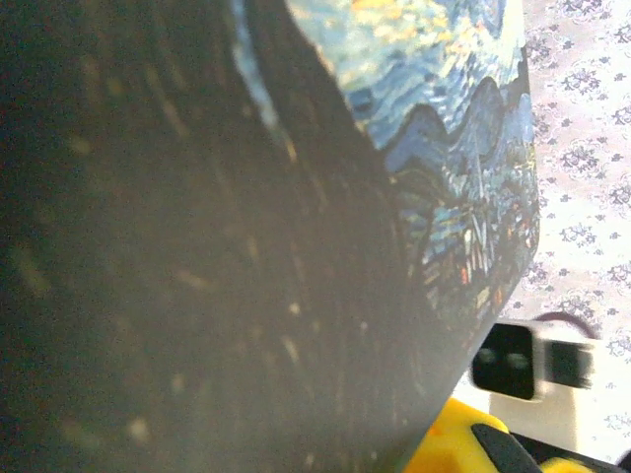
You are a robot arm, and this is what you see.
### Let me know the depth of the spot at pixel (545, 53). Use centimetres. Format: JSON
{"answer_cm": 59.7}

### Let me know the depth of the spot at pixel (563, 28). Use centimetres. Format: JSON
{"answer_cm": 58.5}

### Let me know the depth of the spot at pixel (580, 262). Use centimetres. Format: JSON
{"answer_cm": 59.7}

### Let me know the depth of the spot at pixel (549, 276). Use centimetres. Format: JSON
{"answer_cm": 61.6}

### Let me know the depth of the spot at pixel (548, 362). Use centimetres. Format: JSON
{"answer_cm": 20.9}

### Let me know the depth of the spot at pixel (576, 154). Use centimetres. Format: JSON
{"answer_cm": 59.0}

